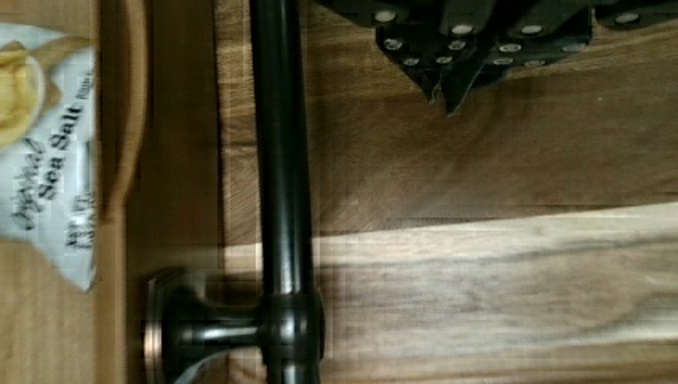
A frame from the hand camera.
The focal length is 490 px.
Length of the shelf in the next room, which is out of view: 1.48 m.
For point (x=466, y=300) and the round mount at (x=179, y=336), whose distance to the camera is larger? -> point (x=466, y=300)
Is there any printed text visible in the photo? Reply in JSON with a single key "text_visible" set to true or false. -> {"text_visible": true}
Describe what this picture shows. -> A close view of a dark metal bar on a mount over a brown wooden surface, with a snack bag lying in a wooden space on the left and black gripper parts at the top.
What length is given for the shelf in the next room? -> The shelf in the next room is given as 1.48 m long.
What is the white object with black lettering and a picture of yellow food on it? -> It is a bag of sea salt chips.
